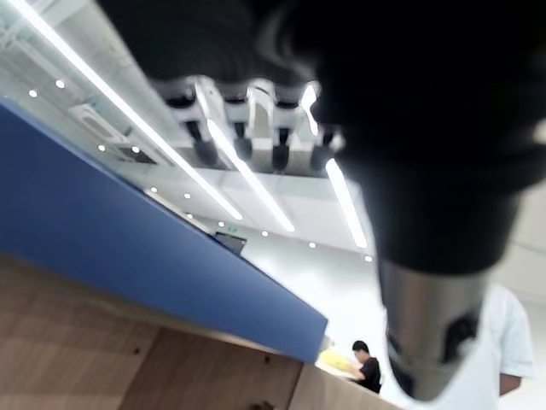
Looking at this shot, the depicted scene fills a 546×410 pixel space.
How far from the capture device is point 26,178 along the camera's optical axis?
102 millimetres

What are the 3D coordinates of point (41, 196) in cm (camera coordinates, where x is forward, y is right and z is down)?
(10.6, -9.8, -0.5)

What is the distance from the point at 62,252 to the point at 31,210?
2.0 cm

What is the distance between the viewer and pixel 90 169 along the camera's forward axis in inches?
4.74

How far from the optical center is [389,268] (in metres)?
0.077

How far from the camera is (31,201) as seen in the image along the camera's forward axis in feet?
0.340

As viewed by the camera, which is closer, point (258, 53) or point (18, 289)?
point (258, 53)

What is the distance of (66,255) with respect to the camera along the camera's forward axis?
109 mm

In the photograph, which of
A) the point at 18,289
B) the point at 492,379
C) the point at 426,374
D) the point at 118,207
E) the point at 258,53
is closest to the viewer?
the point at 258,53

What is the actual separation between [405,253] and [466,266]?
0.014 metres

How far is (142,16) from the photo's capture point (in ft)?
0.177

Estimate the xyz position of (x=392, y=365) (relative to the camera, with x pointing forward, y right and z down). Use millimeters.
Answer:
(113, 50, 68)

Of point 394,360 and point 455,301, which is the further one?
point 394,360

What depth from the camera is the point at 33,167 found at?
0.340ft

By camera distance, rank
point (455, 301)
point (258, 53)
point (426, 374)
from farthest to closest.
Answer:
1. point (426, 374)
2. point (455, 301)
3. point (258, 53)

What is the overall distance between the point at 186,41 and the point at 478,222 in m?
0.073

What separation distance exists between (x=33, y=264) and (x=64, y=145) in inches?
2.00

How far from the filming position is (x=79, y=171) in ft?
0.383

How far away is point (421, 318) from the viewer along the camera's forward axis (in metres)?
0.083

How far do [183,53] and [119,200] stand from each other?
3.84 inches

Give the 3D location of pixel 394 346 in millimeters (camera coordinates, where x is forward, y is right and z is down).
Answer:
(103, 46, 54)

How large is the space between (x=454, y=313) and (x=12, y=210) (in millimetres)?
160
